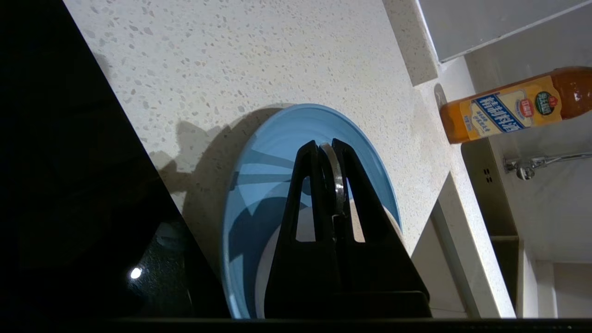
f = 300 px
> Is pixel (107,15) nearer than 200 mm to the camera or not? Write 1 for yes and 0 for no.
1
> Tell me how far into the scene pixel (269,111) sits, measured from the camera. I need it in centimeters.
22.4
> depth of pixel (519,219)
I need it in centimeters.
93.1
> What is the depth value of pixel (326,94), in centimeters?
28.1
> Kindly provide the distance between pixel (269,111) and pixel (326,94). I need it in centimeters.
8.0
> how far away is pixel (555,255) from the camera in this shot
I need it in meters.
1.070
